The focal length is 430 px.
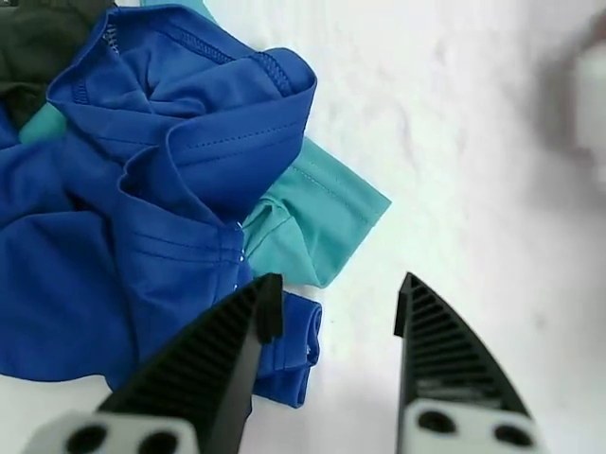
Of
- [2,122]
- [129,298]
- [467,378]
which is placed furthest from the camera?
[2,122]

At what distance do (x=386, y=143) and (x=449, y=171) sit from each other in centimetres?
3.4

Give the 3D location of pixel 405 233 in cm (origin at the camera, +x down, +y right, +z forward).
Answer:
(0.3, 5.3, 22.2)

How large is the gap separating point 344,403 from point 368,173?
12.6 cm

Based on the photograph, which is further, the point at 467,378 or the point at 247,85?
the point at 247,85

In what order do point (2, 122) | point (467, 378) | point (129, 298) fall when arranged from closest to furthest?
point (467, 378)
point (129, 298)
point (2, 122)

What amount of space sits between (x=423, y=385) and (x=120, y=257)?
0.14m

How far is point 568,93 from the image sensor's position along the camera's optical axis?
20.3cm

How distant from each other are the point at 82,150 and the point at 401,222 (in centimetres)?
15.7

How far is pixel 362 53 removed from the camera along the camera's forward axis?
0.22 m

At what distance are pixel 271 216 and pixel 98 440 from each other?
15.5cm

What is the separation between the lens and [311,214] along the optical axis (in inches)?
8.81

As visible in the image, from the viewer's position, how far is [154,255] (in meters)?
0.18

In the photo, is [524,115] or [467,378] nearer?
[467,378]

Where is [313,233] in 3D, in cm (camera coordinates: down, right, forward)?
(0.3, 0.6, 22.4)

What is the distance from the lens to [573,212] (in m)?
0.21

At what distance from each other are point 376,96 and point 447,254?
8.9 centimetres

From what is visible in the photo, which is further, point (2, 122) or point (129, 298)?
point (2, 122)

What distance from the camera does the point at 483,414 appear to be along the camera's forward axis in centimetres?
7.6

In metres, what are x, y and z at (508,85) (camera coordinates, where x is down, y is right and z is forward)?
(-0.069, 0.100, 0.208)

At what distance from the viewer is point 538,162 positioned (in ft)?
0.68

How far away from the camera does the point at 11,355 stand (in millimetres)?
215

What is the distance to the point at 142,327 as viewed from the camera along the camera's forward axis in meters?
0.19
